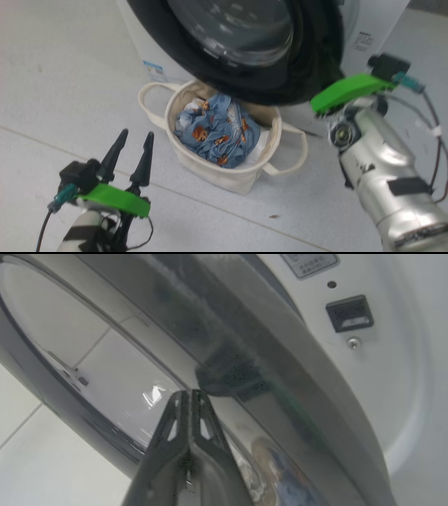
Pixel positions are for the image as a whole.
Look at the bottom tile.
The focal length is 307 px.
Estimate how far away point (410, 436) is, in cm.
20.3
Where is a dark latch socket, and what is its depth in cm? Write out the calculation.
Location: (349, 314)
Edges: (331, 320), (369, 309)
Size in the image = √((369 - 331)² + (320 - 309)²) = 40 px
True size ≈ 2.2 cm
Depth = focal length × true size / size in the image = 307 × 2.2 / 40 = 16.9 cm
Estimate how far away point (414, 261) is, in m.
0.138
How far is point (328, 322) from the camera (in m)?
0.189
